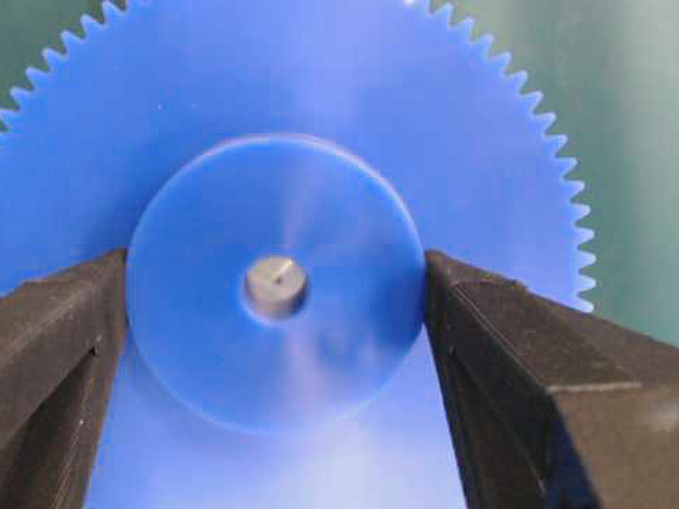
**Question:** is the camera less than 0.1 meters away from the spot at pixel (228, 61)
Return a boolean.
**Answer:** false

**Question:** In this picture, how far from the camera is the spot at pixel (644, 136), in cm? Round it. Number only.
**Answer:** 24

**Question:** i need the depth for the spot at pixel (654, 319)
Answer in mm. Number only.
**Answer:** 233

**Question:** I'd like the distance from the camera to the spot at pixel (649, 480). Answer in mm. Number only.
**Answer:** 90

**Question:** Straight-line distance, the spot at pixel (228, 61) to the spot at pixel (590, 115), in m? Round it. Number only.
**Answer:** 0.12

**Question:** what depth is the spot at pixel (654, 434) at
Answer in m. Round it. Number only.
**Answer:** 0.09

